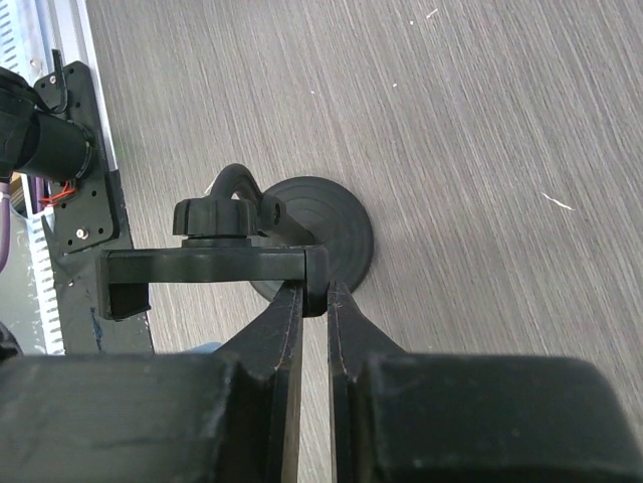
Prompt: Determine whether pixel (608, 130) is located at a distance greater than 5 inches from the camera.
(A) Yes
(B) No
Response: A

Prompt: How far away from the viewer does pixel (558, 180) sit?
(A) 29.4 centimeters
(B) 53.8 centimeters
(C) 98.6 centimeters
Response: A

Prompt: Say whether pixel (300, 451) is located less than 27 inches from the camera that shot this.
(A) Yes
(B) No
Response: A

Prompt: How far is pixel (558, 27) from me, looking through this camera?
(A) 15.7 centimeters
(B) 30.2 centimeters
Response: B

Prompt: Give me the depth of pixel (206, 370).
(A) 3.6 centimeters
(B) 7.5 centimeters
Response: A

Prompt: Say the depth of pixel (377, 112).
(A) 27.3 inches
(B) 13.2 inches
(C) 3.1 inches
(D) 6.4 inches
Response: B

